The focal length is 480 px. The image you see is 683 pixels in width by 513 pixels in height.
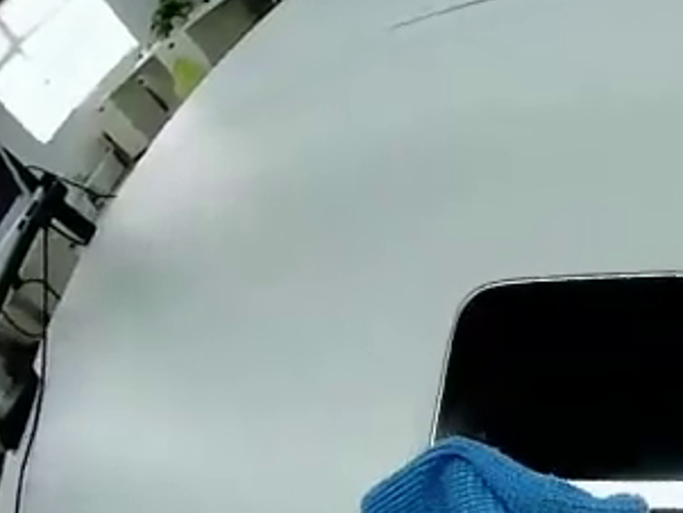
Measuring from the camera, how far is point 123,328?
373 mm

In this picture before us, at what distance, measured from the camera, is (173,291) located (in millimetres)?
345

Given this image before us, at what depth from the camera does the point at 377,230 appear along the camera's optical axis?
0.242 meters

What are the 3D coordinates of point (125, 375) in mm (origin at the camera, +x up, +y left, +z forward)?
(-76, 165, 324)

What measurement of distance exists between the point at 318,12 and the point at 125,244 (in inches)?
17.40

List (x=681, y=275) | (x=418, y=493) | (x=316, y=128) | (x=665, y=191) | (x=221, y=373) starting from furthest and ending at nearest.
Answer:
(x=316, y=128), (x=221, y=373), (x=665, y=191), (x=681, y=275), (x=418, y=493)

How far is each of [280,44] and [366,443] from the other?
2.094ft

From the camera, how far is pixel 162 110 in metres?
4.178

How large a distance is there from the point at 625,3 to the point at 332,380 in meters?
0.330

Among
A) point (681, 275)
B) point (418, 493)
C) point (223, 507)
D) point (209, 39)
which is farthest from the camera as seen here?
point (209, 39)

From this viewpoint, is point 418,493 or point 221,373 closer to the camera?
point 418,493

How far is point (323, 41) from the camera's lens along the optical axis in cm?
54.0

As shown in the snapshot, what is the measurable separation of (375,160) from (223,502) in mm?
205

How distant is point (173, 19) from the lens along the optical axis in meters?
3.793

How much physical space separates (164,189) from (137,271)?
0.132m

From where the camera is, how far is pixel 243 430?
214 millimetres

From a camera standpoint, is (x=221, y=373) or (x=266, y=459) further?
(x=221, y=373)

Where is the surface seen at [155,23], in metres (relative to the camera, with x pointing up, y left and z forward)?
(2.197, 1.853, 3.844)

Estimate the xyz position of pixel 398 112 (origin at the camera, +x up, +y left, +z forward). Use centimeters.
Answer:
(9.8, -3.3, 31.3)

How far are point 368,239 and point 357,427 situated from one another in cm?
9.9

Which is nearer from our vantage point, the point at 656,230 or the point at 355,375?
the point at 656,230

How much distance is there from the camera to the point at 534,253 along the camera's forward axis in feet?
0.584

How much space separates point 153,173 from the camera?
2.007ft
